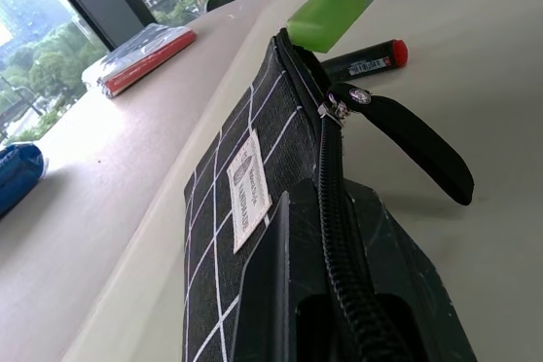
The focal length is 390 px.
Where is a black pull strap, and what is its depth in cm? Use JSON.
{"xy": [416, 139], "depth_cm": 11.7}
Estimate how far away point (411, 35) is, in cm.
27.5
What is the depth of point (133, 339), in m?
0.19
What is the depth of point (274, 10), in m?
0.50
